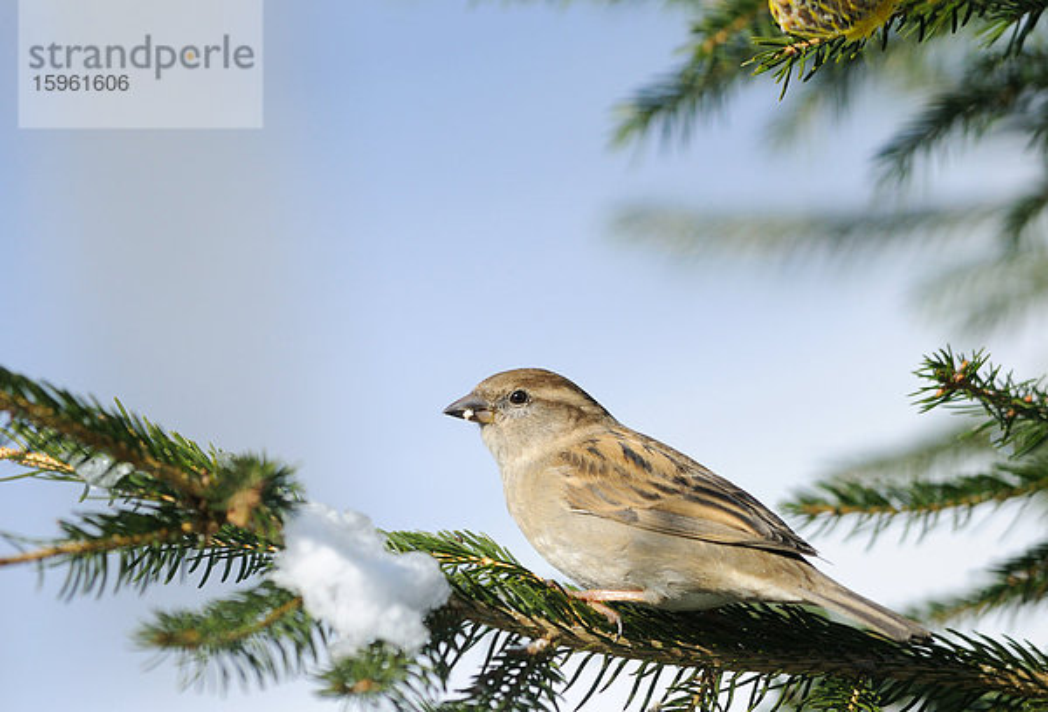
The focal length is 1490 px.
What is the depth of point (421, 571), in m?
0.311
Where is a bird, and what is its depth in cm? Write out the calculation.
Position in the image: (643, 512)
Edge pixels: (448, 407), (919, 641)
Size in pixels = √((919 - 448)² + (641 - 407)²) = 526 px
True size ≈ 14.8 cm
Depth = focal length · true size / size in pixels = 1490 · 14.8 / 526 = 41.9 cm
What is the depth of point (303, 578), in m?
0.297
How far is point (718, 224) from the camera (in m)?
0.598
